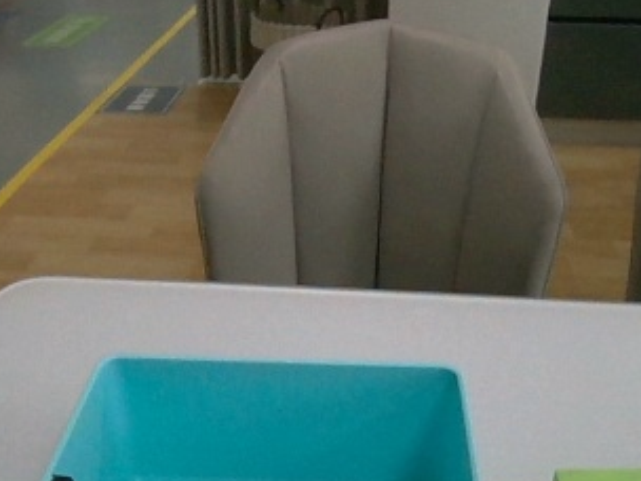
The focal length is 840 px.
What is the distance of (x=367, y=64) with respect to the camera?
0.994 metres

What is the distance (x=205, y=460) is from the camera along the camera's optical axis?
0.592 m

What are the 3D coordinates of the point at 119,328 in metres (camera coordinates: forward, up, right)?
(0.845, -0.089, -0.202)

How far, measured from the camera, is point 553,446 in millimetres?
651

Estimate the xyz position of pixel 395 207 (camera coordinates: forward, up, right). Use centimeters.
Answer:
(99.2, 3.6, 8.7)

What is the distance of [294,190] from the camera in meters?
0.987

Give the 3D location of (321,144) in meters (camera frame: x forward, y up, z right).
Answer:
(0.984, 0.108, 0.001)

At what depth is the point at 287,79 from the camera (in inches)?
38.66

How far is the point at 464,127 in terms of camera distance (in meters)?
0.982

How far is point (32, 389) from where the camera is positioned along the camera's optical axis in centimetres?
72.5

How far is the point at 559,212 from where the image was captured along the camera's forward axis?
3.121 ft

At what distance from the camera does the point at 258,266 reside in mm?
978
